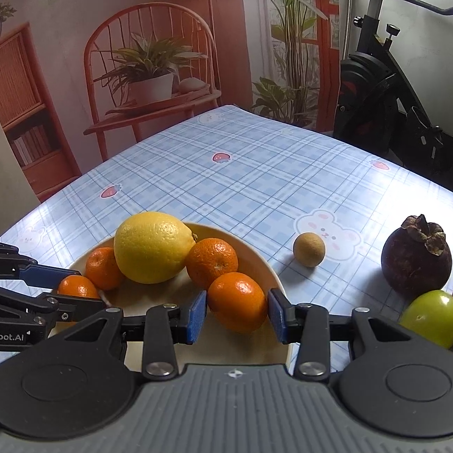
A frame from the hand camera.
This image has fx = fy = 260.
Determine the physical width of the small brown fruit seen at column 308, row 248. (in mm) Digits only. 26
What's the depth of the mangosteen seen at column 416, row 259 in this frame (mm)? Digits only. 144
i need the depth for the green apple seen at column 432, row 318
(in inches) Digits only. 4.7
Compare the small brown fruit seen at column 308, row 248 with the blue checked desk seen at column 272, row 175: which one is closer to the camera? small brown fruit
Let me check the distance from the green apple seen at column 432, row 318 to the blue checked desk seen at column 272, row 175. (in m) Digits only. 0.232
